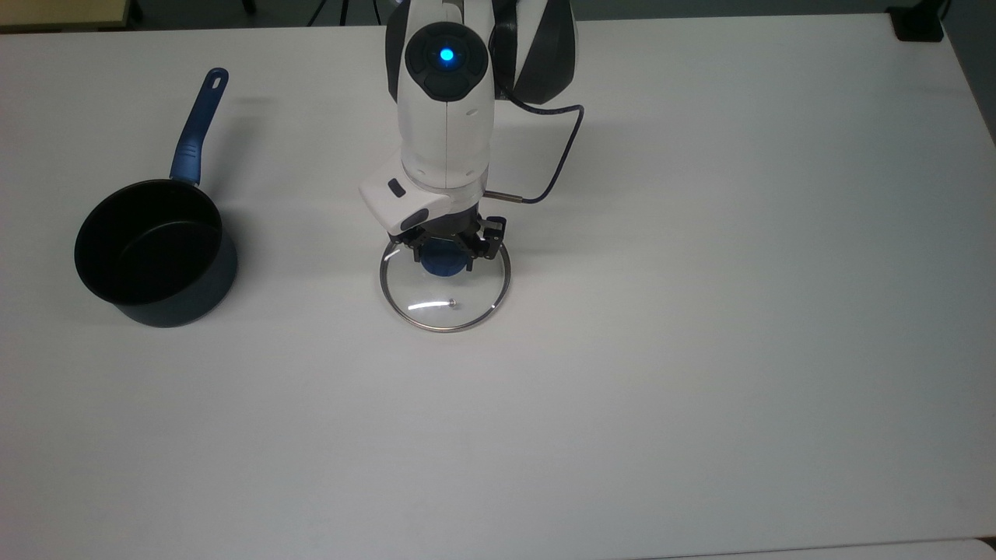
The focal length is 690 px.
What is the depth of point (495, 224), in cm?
79.3
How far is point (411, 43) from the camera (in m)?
0.570
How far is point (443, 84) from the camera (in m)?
0.559
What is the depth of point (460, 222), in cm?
73.5
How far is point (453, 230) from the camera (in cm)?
74.6
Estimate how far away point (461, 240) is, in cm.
79.8
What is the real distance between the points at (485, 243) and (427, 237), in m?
0.075
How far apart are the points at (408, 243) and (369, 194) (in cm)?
16.1
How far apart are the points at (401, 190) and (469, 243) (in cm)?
16.0
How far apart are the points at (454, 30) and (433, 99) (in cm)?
6.3
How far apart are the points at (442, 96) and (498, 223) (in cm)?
25.2
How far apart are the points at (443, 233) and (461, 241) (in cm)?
5.4
